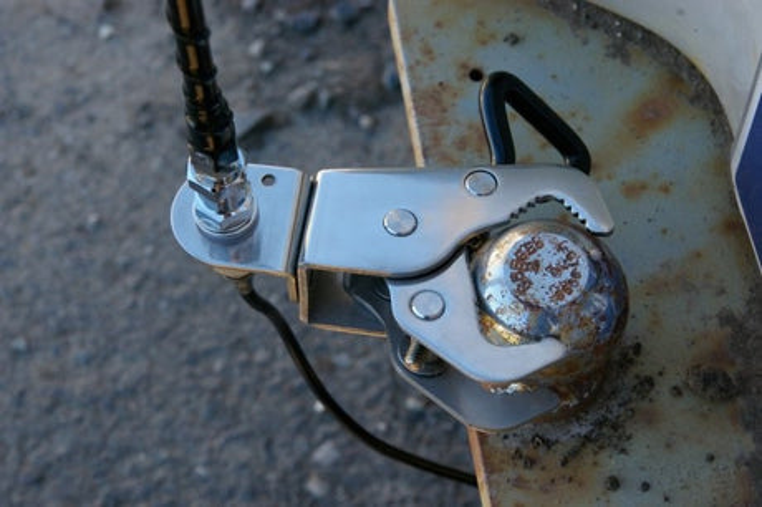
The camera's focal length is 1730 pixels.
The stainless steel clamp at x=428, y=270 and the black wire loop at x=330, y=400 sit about 19 cm from each other.
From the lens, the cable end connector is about 53 cm away.
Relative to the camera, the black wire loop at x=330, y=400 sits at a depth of 71 cm.
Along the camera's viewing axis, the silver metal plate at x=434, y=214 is 54 cm out.
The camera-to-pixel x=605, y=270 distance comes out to 51 cm.
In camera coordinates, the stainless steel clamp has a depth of 53 cm.
